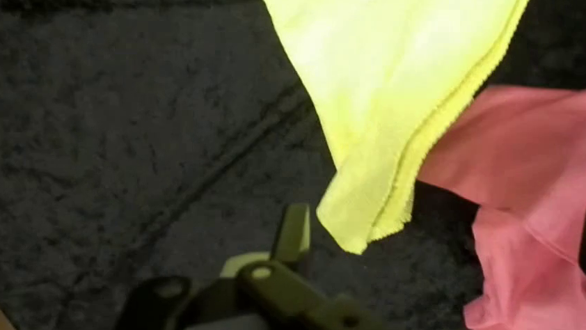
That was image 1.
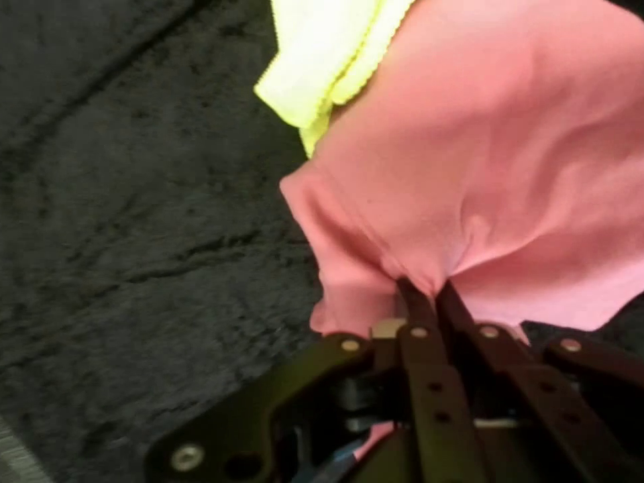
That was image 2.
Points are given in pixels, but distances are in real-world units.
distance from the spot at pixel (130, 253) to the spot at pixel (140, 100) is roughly 9.7 cm
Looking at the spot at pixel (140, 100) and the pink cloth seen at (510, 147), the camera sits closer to the pink cloth seen at (510, 147).
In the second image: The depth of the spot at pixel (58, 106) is 29.1 cm.
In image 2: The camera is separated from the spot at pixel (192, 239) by 31.4 cm.
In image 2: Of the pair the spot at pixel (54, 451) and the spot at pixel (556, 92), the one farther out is the spot at pixel (54, 451).
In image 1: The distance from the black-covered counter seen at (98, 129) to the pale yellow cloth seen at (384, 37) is 22.8 cm.
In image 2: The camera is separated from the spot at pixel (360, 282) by 16.7 cm.
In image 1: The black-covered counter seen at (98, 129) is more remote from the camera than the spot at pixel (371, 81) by 12.0 cm.
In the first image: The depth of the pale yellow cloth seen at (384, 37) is 26.8 cm.
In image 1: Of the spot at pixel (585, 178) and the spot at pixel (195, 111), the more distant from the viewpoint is the spot at pixel (195, 111).
